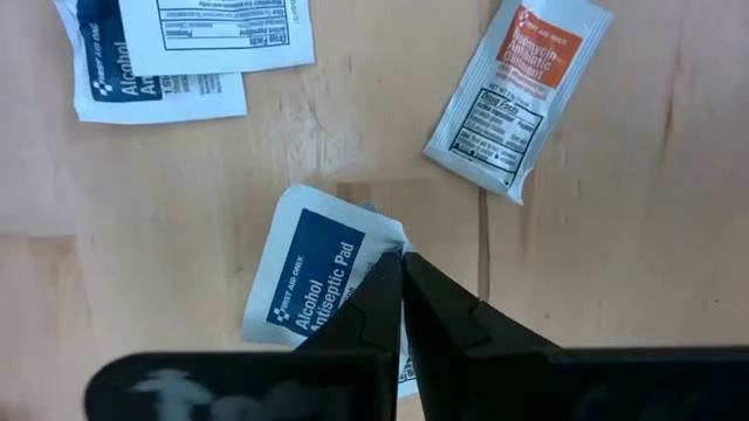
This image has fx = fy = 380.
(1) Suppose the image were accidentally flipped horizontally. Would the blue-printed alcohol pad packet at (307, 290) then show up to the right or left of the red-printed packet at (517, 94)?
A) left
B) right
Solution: B
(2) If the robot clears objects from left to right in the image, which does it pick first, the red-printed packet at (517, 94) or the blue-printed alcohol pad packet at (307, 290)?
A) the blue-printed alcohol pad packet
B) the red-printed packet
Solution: A
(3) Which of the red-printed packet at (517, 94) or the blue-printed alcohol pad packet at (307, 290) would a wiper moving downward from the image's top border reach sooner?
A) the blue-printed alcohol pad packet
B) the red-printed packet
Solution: B
